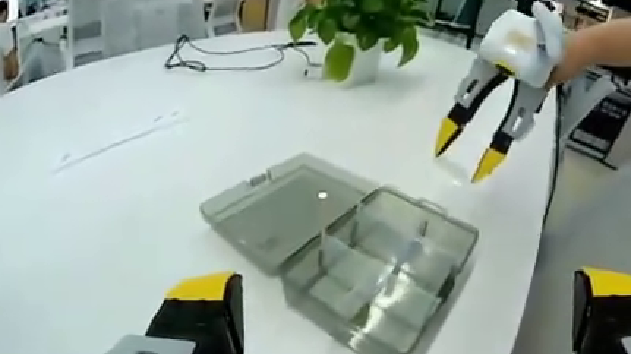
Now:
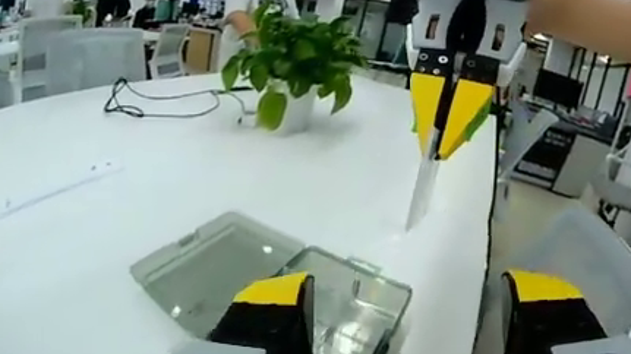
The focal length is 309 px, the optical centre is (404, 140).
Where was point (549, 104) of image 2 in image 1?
[607, 74]
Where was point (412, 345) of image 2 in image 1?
[474, 284]
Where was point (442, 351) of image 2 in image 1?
[501, 294]
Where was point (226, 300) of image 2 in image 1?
[299, 233]
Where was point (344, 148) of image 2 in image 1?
[410, 100]
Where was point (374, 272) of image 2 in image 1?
[442, 214]
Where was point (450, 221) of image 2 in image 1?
[511, 174]
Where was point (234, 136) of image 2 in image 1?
[301, 87]
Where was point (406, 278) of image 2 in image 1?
[473, 221]
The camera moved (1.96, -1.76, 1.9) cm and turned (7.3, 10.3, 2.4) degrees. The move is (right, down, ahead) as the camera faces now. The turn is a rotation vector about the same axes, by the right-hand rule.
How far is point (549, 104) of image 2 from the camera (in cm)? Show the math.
In image 1: (607, 74)
Lens distortion: too large to triangulate
Depth by eye ≈ 316.8 cm
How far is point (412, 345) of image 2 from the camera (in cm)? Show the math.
In image 1: (474, 284)
Lens distortion: too large to triangulate
Depth by eye ≈ 24.8 cm
